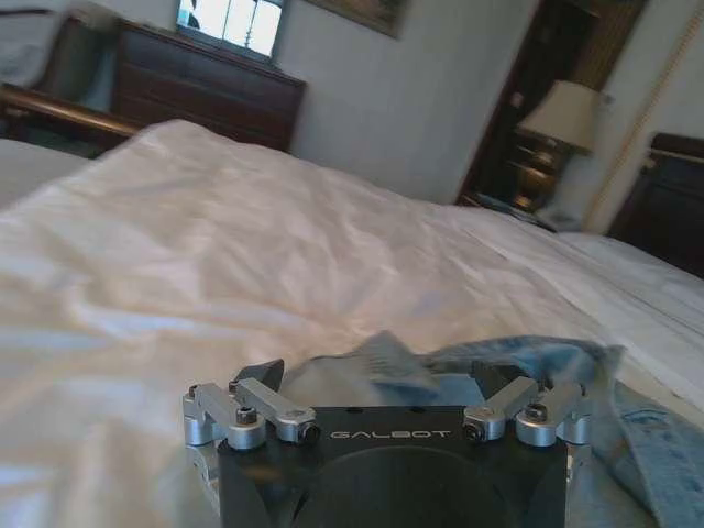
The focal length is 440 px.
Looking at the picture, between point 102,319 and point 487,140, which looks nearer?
point 102,319

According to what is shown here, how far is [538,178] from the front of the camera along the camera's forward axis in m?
2.493

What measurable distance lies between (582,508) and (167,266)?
20.46 inches

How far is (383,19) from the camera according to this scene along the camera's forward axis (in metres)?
3.194

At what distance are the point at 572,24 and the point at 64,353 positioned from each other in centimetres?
399.2

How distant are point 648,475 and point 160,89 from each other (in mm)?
3026

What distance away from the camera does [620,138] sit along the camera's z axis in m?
2.314

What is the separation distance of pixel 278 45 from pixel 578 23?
89.30 inches

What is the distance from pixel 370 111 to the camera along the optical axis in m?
3.461

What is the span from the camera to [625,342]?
0.835 meters

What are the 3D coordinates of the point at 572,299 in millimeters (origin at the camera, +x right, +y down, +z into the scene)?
(498, 70, 987)

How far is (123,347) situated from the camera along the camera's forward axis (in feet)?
1.295

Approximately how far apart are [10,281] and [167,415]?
0.219 metres

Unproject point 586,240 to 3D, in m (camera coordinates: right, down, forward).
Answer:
(0.994, -0.124, 1.847)

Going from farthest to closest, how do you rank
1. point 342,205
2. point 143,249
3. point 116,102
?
1. point 116,102
2. point 342,205
3. point 143,249

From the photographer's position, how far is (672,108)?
206.8 cm

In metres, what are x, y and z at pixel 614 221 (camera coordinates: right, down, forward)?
(1.310, -0.240, 2.173)

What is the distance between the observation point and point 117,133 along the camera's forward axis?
143.3 cm

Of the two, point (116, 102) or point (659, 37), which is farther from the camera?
point (116, 102)

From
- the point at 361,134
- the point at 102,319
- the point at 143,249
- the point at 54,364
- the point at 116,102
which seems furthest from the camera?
the point at 361,134

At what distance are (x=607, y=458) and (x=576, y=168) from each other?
8.127 ft

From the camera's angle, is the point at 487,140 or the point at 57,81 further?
the point at 487,140

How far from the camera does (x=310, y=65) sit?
323.6cm
